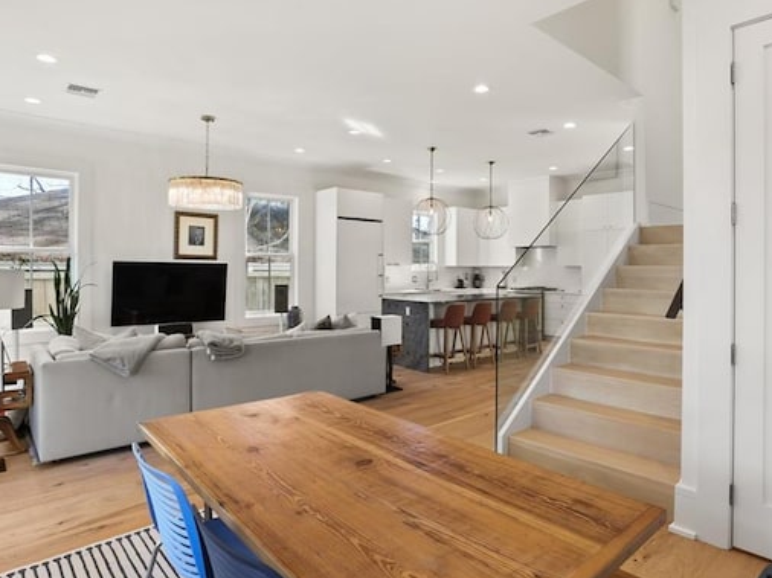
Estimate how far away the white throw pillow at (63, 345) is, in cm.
379.0
